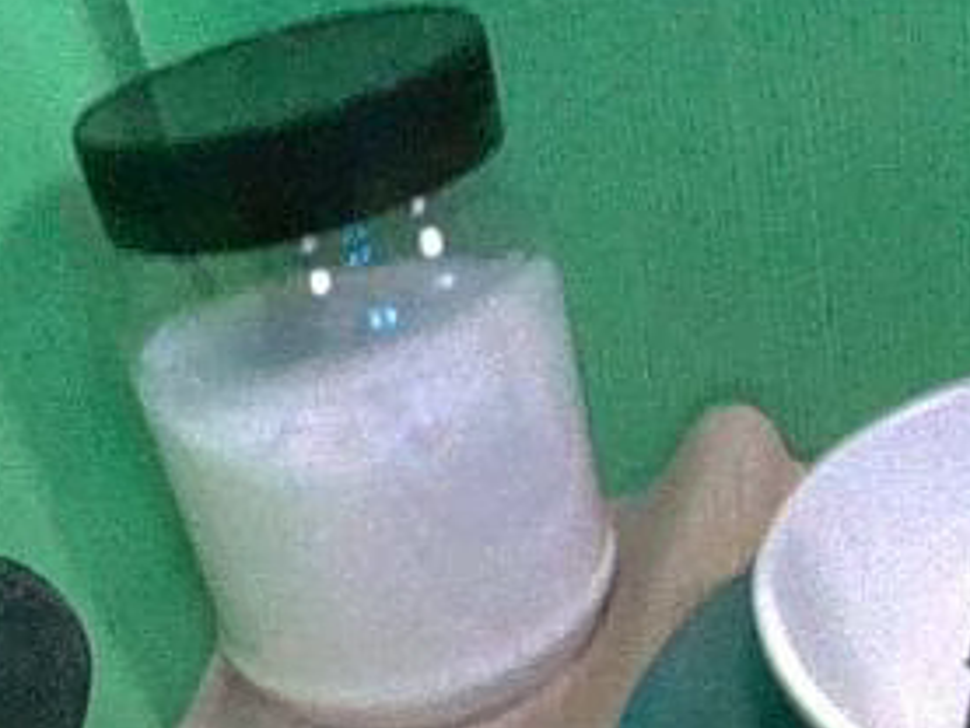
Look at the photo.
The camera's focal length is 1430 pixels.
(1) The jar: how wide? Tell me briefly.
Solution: Edge to edge, the jar spans 3.9 inches.
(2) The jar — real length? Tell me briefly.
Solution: Physically, the jar is about 6.7 inches in length.
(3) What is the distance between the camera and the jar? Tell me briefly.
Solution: In this image, the depth of the jar is roughly 11.7 inches.
